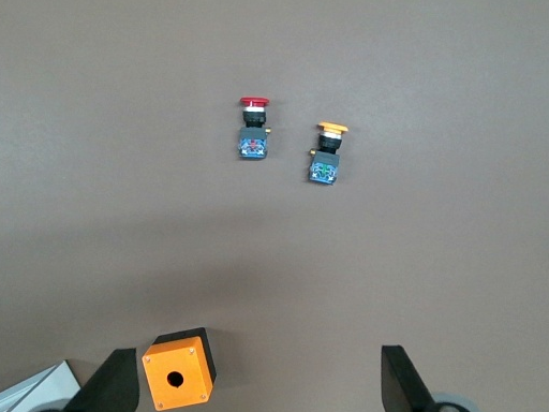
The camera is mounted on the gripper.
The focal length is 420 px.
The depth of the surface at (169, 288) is 592 mm.
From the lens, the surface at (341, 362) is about 594 mm away.
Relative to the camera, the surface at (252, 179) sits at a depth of 568 mm.
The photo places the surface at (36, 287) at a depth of 599 mm.
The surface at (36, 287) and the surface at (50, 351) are 98 mm apart.
